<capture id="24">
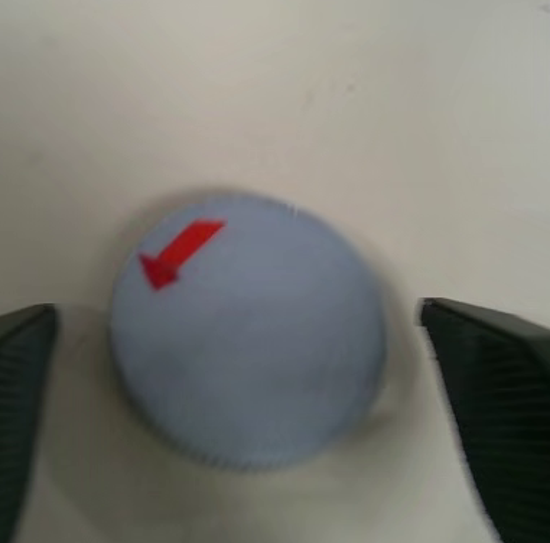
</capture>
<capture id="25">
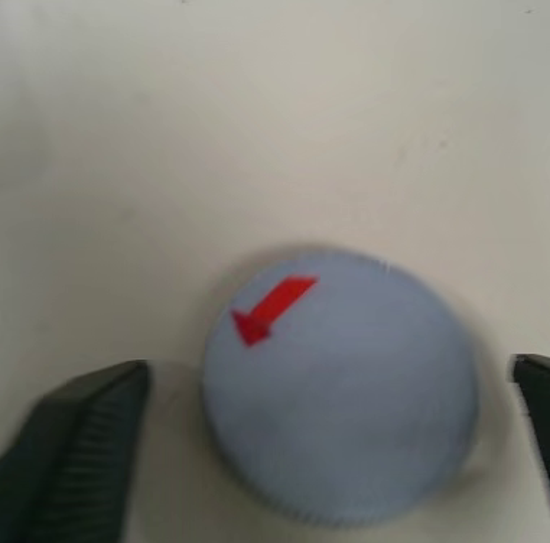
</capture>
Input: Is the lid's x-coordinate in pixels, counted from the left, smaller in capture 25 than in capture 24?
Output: no
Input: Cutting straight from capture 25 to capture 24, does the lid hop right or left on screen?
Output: left
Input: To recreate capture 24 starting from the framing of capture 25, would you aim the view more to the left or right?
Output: right
